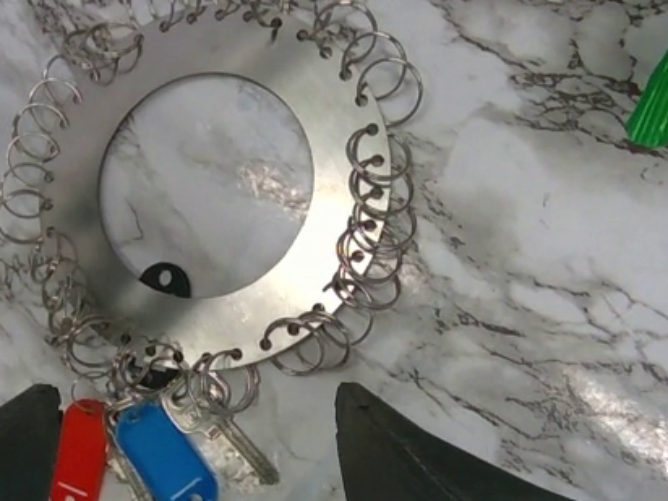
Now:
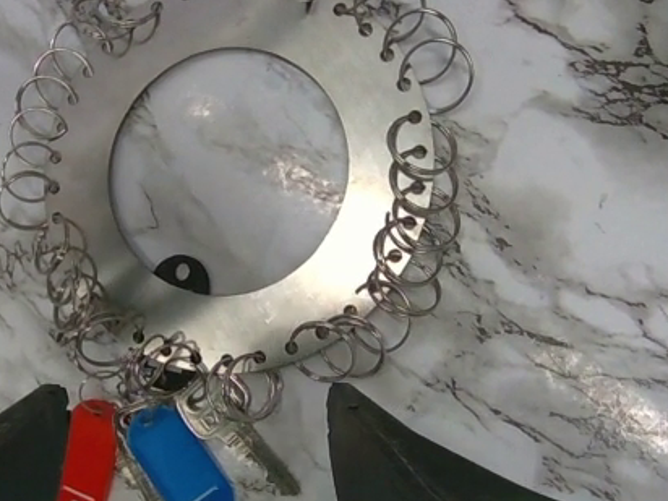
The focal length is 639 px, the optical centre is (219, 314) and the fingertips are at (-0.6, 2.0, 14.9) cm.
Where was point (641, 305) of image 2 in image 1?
[585, 294]
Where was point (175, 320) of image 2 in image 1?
[159, 322]
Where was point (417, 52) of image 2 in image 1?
[372, 71]
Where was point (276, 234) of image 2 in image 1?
[250, 240]
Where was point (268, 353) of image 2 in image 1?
[245, 350]
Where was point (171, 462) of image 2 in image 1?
[157, 456]
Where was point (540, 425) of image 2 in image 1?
[498, 410]
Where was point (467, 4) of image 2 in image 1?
[416, 26]
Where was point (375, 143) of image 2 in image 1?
[336, 154]
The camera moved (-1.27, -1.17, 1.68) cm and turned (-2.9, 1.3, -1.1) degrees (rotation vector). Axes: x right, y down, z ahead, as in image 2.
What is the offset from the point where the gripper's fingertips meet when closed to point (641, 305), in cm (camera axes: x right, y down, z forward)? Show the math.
Match in image 1: (585, 294)
Lens distortion: small
With the camera's turn undone = (585, 294) rotated by (2.9, -1.3, 1.1) degrees = (568, 269)
Disparity in x = 568 − 641 = -73 px
Pixels from centre = 568 − 219 = 349 px
Depth = (focal length × move right − pixels from centre × move ahead) / disparity = (639 × (-1.27) − 349 × 1.68) / (-73) = (-811.53 − 586.32) / (-73) = -1397.85 / (-73) = 19.1 cm
Right of the camera = (x − centre x) × depth / focal length = (641 − 219) × 19.1 / 639 = 12.6 cm
Down from the camera = (y − centre y) × depth / focal length = (305 − 314) × 19.1 / 639 = -0.3 cm
Offset = (right, down, depth) − fingertips = (12.6, -0.3, 19.1) − (-0.6, 2.0, 14.9) = (13.2, -2.3, 4.2) cm
If I closed now, would that point be between the fingertips? no
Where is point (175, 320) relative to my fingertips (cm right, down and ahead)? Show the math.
Match in image 1: (159, 322)
Lens distortion: small
With the camera's turn undone = (159, 322) rotated by (2.9, -1.3, 1.1) degrees = (144, 288)
Disparity in y = 288 − 320 = -32 px
Pixels from centre = 288 − 314 = -26 px
Depth = (focal length × move down − pixels from centre × move ahead) / disparity = (639 × (-1.17) − (-26) × 1.68) / (-32) = (-747.63 − (-43.68)) / (-32) = -703.95 / (-32) = 22.0 cm
Right of the camera = (x − centre x) × depth / focal length = (175 − 219) × 22.0 / 639 = -1.5 cm
Down from the camera = (y − centre y) × depth / focal length = (320 − 314) × 22.0 / 639 = 0.2 cm
Offset = (right, down, depth) − fingertips = (-1.5, 0.2, 22.0) − (-0.6, 2.0, 14.9) = (-0.9, -1.8, 7.1) cm
If I closed now, would that point be between the fingertips? no
